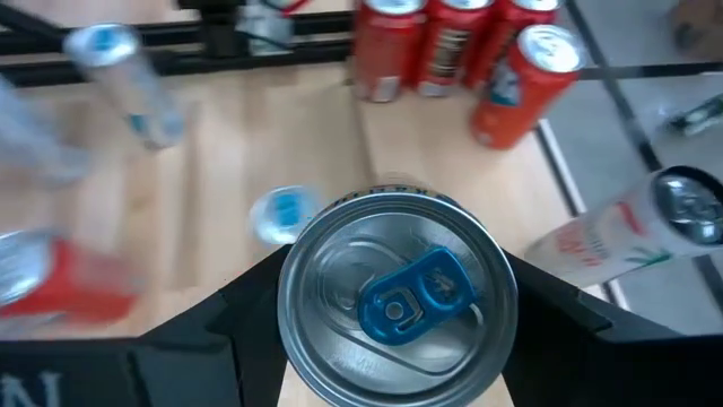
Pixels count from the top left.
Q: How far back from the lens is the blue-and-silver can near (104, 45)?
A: 31.9 centimeters, roughly.
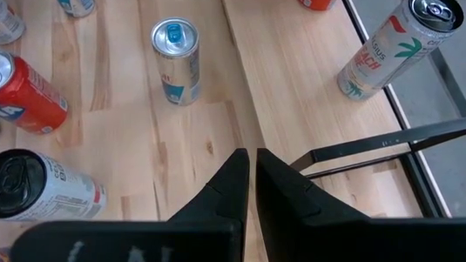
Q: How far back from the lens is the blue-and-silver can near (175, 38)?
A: 30.9 centimeters, roughly.
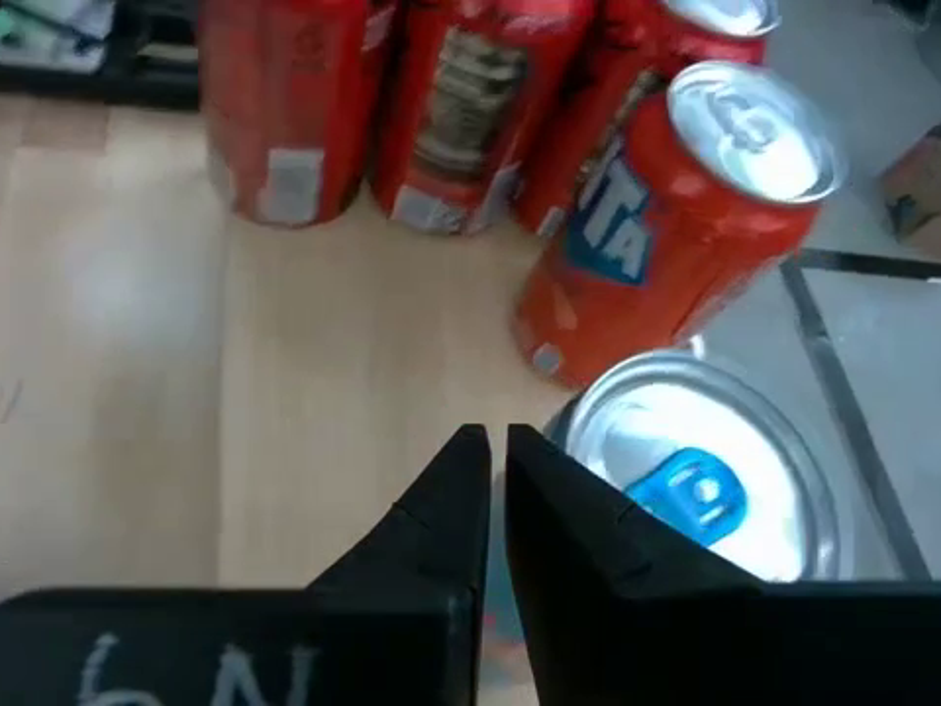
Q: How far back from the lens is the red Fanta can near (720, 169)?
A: 17.0 centimeters, roughly.
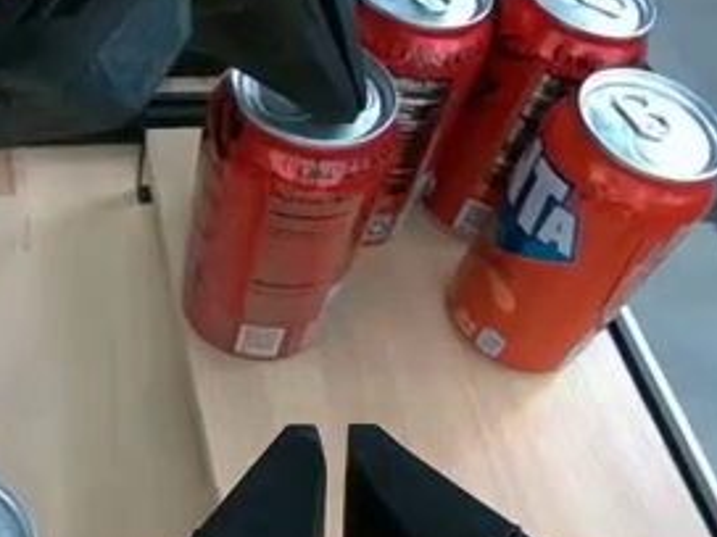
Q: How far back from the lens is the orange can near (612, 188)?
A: 28.2 centimeters, roughly.
